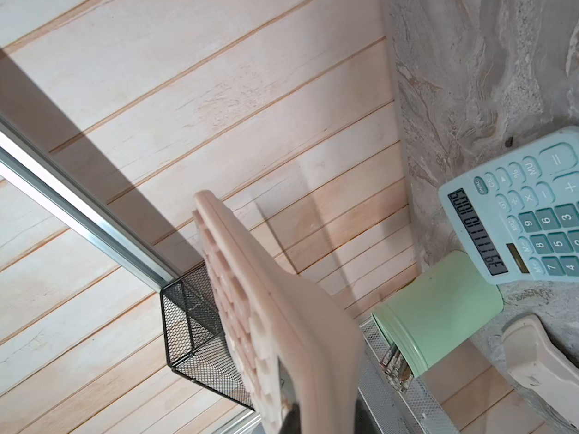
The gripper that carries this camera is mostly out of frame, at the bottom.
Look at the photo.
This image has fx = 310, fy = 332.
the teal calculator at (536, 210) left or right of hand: Right
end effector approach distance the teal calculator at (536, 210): 7.4 inches
